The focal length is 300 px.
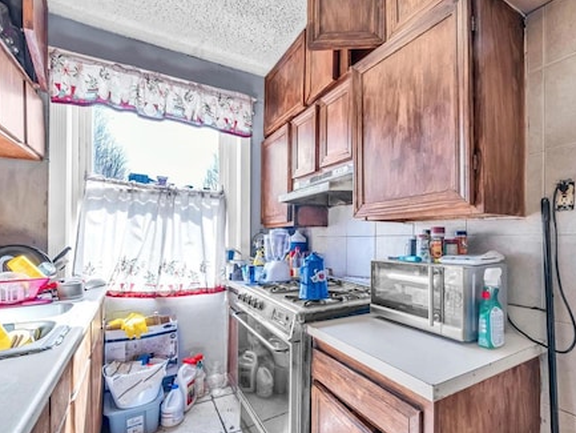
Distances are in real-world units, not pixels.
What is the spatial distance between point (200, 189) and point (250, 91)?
3.08 feet

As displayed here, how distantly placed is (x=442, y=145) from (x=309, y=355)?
92 cm

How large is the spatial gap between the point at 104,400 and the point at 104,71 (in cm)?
204

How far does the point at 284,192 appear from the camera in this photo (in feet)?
7.25

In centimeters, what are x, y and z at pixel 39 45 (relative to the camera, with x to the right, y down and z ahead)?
(-120, -83, 176)

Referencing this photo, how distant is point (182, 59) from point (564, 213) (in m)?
2.59

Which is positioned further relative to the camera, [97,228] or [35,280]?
[97,228]

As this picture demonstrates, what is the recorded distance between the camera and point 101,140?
234 cm

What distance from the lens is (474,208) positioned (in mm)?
906

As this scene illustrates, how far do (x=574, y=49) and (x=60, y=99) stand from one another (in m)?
2.60

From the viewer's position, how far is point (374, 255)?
1754 millimetres

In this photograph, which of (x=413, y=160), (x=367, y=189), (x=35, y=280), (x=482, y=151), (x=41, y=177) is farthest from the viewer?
(x=41, y=177)

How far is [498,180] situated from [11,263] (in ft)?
7.16

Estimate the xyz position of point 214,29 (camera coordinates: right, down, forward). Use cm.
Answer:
(-46, -124, 225)

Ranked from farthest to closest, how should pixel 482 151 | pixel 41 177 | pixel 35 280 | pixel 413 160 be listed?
pixel 41 177, pixel 35 280, pixel 413 160, pixel 482 151

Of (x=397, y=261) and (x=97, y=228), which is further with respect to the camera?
(x=97, y=228)

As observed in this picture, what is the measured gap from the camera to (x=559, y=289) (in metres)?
0.88

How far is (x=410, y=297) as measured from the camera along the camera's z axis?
3.63 feet

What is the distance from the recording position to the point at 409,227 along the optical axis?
1.53 metres

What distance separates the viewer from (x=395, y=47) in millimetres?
1189

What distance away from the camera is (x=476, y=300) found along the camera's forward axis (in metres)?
0.91

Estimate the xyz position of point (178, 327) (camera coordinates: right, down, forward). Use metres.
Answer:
(-0.79, 0.84, 2.34)

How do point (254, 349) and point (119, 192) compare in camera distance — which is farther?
point (119, 192)
